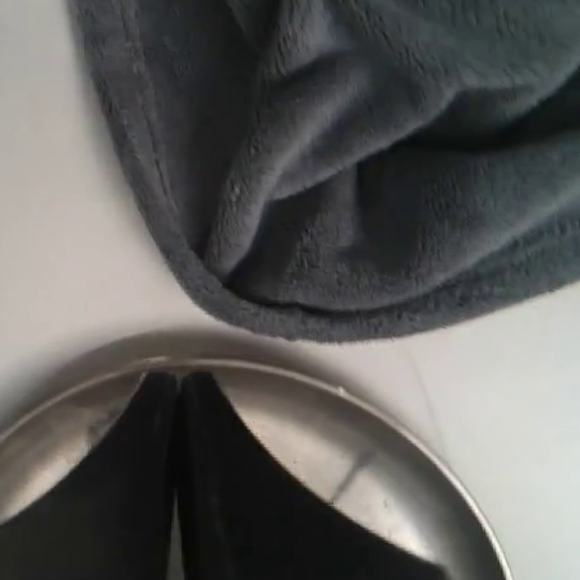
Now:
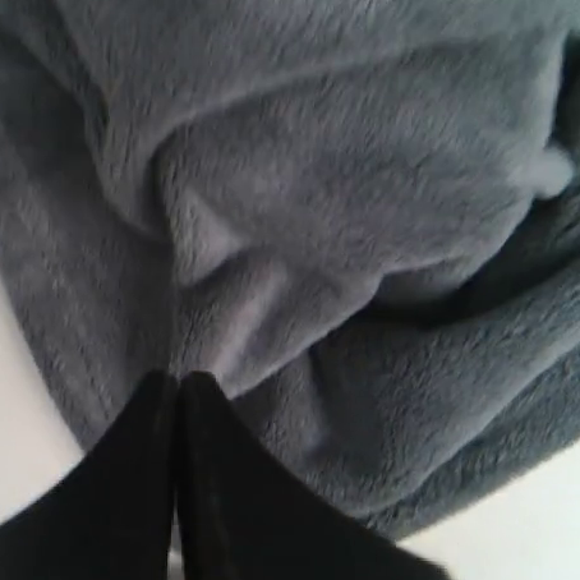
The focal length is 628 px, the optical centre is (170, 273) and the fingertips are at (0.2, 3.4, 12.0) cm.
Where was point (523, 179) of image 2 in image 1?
out of view
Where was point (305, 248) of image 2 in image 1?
[400, 50]
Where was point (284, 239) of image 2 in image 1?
[380, 40]
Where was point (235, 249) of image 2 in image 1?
[328, 48]
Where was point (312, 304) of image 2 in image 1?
[385, 112]
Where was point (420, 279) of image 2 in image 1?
[485, 104]
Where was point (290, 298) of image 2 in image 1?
[366, 103]
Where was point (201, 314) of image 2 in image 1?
[282, 106]
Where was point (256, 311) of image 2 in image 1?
[331, 111]
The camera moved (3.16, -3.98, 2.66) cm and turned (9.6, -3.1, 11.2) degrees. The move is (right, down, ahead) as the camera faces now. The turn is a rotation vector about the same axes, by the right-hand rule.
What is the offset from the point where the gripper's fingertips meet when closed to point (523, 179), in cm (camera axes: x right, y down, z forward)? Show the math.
In image 1: out of view, so can't triangulate
Estimated depth ≈ 14.3 cm
Right of the camera = (x − centre x) × depth ÷ focal length = (523 − 170) × 14.3 ÷ 628 = 8.0 cm
Down from the camera = (y − centre y) × depth ÷ focal length = (179 − 273) × 14.3 ÷ 628 = -2.1 cm
Offset = (right, down, depth) − fingertips = (8.0, -2.1, 14.3) − (0.2, 3.4, 12.0) = (7.8, -5.5, 2.3) cm
Would closing now pinch that exact spot? no
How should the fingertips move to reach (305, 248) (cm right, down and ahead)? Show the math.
In image 1: (400, 50)
Lens distortion: small
Corrected for the turn = (400, 50) rotated by (-9.6, 3.1, -11.2) degrees = (390, 118)
Parallax in y = 118 − 248 = -130 px
Pixels from centre = 118 − 273 = -155 px
Depth = (focal length × move down − pixels from centre × move ahead) ÷ parallax = (628 × (-3.98) − (-155) × 2.66) ÷ (-130) = (-2499.44 − (-412.3)) ÷ (-130) = -2087.14 ÷ (-130) = 16.1 cm
Right of the camera = (x − centre x) × depth ÷ focal length = (305 − 170) × 16.1 ÷ 628 = 3.5 cm
Down from the camera = (y − centre y) × depth ÷ focal length = (248 − 273) × 16.1 ÷ 628 = -0.6 cm
Offset = (right, down, depth) − fingertips = (3.5, -0.6, 16.1) − (0.2, 3.4, 12.0) = (3.3, -4.0, 4.1) cm
Would closing now pinch that exact spot? no
